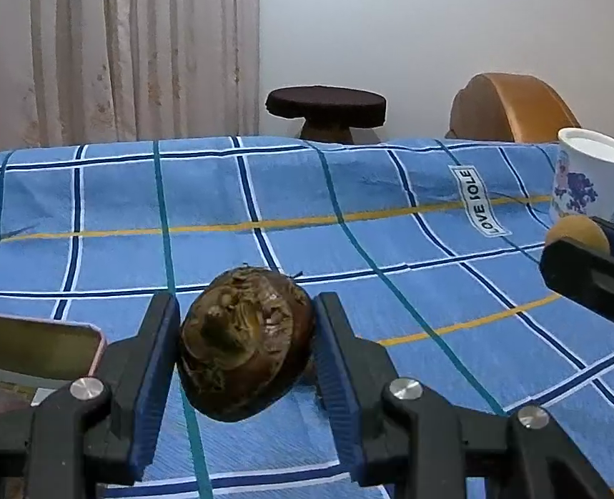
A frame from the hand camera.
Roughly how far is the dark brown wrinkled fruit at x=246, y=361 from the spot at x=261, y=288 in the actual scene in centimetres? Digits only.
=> 2.0
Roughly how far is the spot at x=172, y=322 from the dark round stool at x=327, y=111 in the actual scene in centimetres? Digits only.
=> 205.3
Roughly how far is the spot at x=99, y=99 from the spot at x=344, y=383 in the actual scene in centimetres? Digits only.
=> 142.7
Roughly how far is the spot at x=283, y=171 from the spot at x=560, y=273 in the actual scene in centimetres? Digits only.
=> 30.3
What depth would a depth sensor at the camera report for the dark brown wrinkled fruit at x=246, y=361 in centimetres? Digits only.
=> 10.4
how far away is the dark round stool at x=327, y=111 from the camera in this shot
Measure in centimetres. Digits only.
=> 204.3
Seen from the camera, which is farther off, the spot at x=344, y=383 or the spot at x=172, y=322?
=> spot at x=172, y=322
